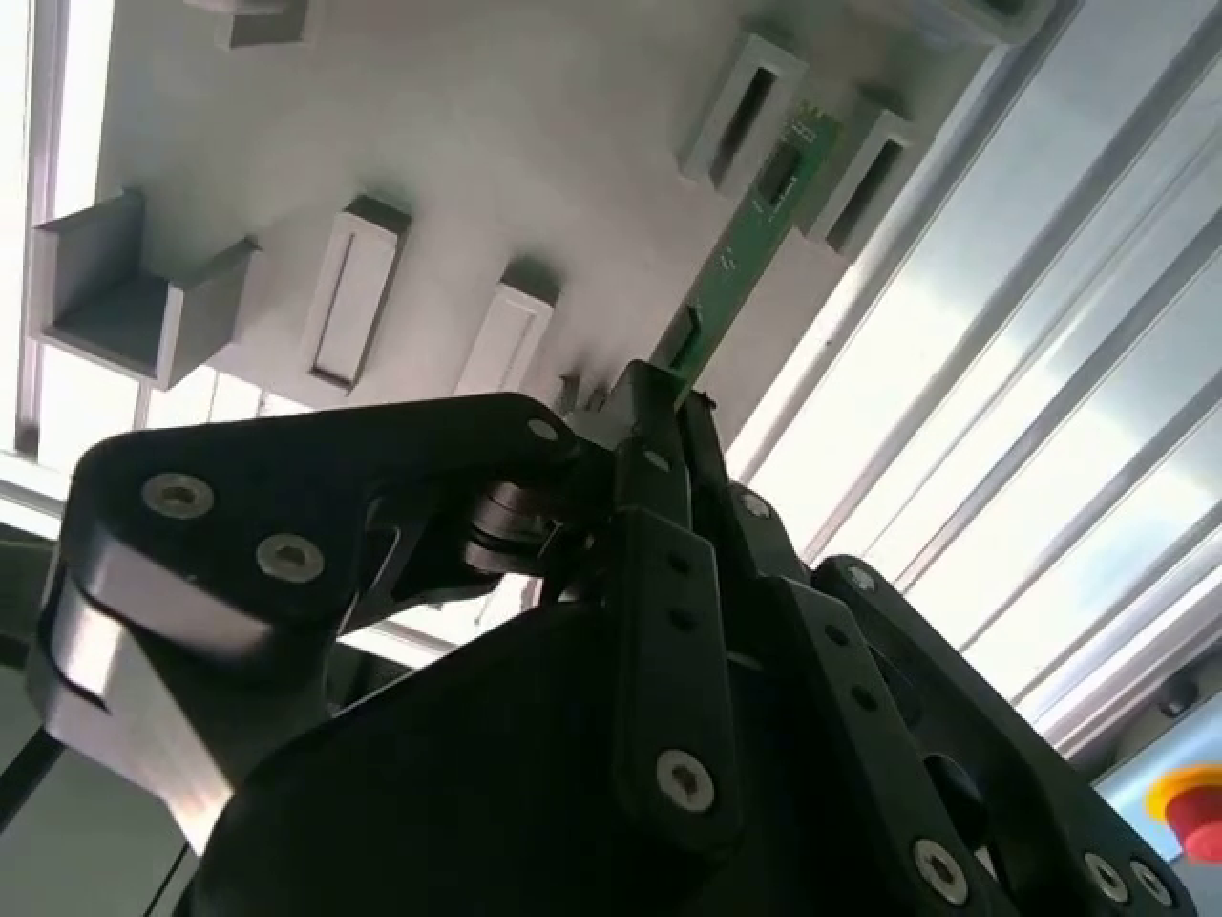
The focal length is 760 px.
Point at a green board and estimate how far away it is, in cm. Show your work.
Location: (766, 214)
Opposite edges: (673, 371), (825, 114)
Span in the image = √((825 - 673)² + (371 - 114)²) = 299 px
Actual span ≈ 5.9 cm
Depth = focal length × actual span / span in the image = 760 × 5.9 / 299 = 15.0 cm
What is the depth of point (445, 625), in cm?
31.2
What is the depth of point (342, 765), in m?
0.06
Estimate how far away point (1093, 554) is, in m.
0.28
